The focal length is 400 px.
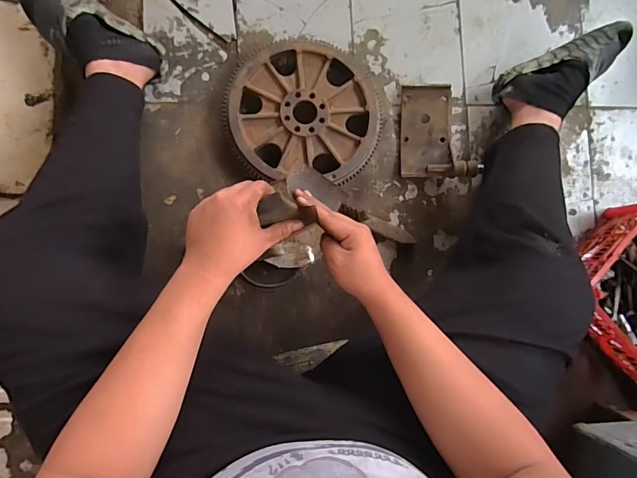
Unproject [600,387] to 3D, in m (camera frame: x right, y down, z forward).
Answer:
(0.588, 0.310, 0.846)

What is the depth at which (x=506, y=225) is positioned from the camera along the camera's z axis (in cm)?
67.4

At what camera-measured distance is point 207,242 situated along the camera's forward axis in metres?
0.46

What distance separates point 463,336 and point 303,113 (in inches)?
20.05

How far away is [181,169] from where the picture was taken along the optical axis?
81.1cm

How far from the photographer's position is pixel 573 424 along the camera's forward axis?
0.68m

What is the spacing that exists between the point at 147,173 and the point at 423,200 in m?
0.57

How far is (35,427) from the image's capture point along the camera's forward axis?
0.43 metres

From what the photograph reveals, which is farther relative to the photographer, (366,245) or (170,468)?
(366,245)

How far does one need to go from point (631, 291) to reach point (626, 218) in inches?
6.15

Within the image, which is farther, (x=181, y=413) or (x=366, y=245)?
(x=366, y=245)

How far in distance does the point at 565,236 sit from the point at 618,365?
1.289 ft

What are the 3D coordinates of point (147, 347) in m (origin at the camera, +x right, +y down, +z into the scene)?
(-0.179, 0.114, 0.416)

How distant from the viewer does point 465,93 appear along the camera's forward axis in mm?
883

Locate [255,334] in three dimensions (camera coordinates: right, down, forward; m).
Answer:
(-0.127, 0.191, 0.800)

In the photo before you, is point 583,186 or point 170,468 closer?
point 170,468

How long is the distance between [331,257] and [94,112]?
1.424 ft

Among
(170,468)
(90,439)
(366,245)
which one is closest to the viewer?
(90,439)

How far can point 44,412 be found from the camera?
0.44 metres

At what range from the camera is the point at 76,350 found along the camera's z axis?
457mm

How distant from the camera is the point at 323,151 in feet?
2.64

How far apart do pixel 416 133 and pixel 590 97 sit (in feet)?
1.40

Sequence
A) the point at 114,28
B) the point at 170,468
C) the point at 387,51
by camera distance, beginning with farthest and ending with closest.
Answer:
1. the point at 387,51
2. the point at 114,28
3. the point at 170,468
